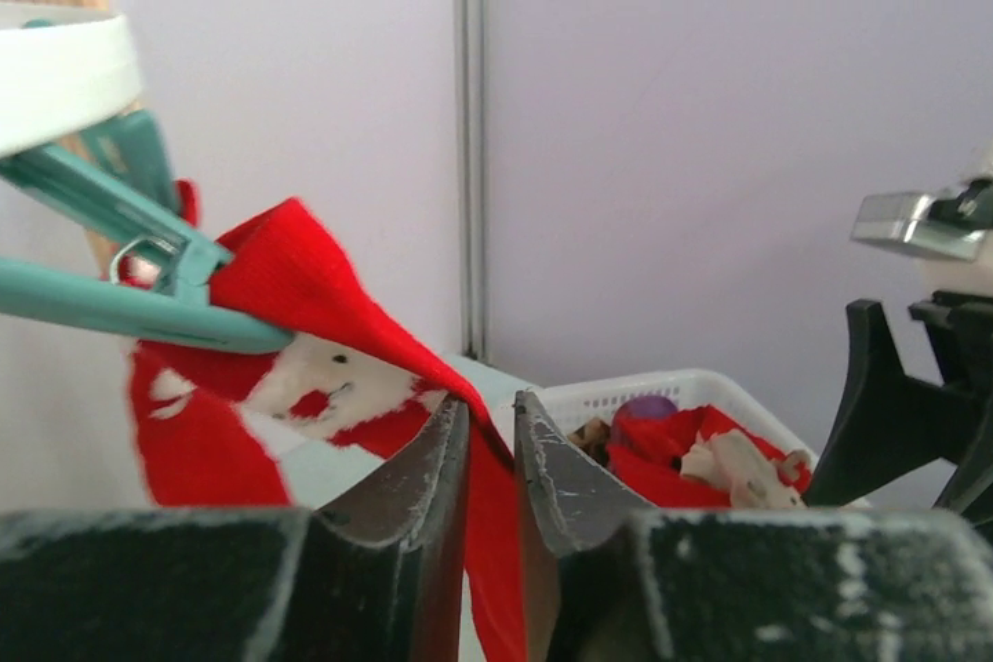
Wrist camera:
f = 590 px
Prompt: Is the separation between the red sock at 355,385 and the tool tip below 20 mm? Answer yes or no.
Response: no

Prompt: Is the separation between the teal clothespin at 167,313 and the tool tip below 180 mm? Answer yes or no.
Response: yes

